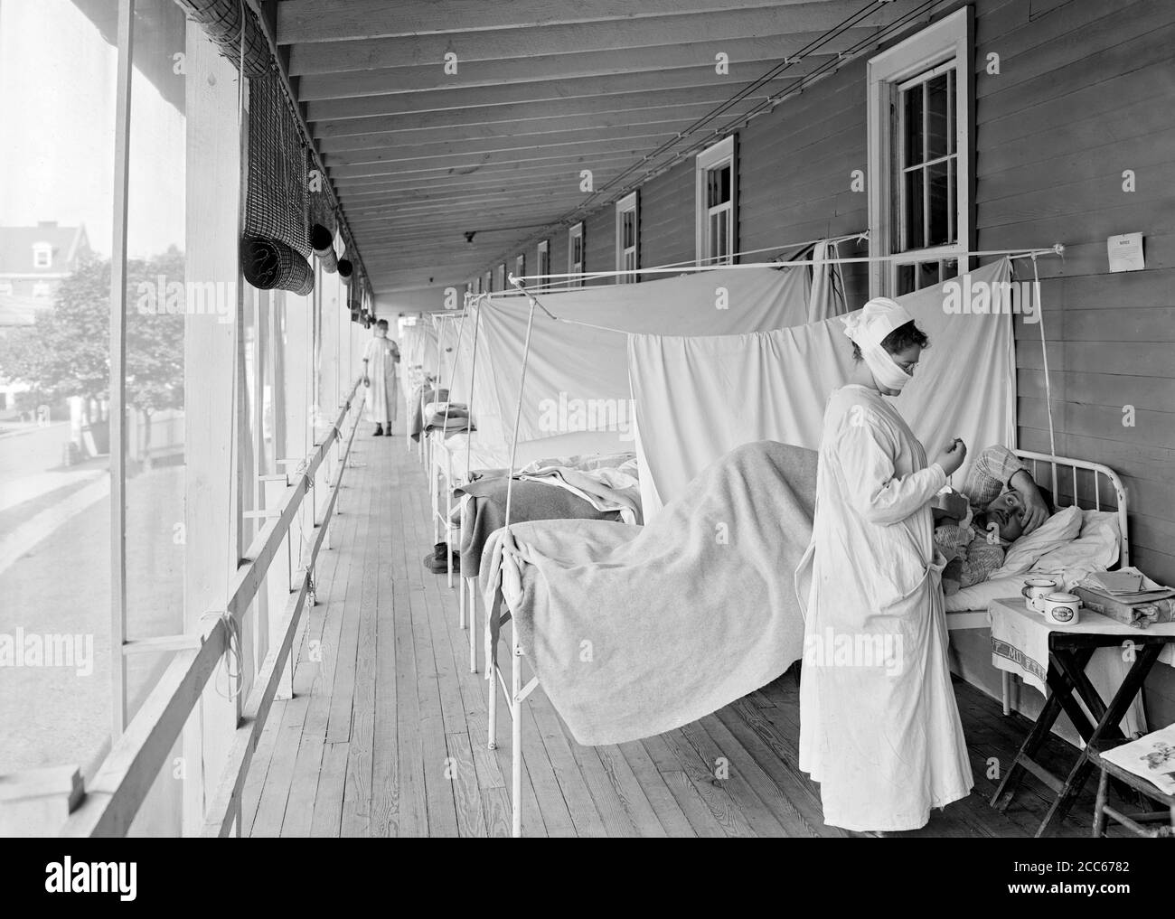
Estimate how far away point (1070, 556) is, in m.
3.537
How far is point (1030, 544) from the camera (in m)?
3.611
